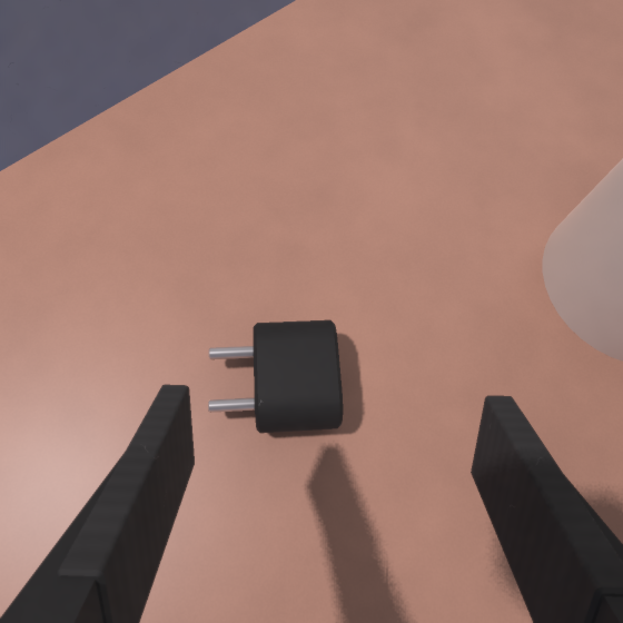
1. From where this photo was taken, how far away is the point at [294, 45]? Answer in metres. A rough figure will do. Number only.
0.25
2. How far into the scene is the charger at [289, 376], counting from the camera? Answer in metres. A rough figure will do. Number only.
0.17
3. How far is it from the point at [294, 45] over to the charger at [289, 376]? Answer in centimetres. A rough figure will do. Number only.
18
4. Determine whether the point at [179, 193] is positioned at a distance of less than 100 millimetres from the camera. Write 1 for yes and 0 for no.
0
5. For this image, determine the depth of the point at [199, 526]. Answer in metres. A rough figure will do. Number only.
0.17
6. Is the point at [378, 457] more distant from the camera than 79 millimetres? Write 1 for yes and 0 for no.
1
